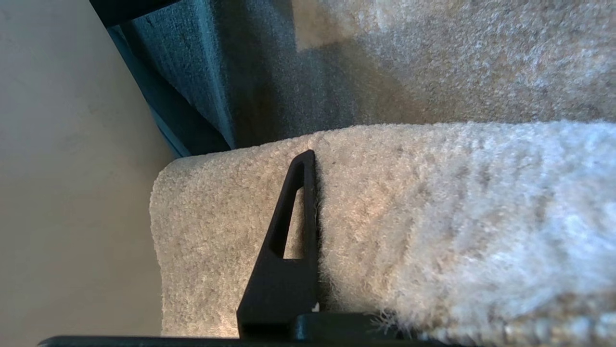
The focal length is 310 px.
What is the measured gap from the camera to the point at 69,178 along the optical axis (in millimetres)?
244

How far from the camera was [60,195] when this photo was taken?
242 millimetres

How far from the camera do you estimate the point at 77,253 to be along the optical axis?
260mm

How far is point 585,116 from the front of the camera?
0.689ft

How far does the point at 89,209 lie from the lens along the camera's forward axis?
260mm
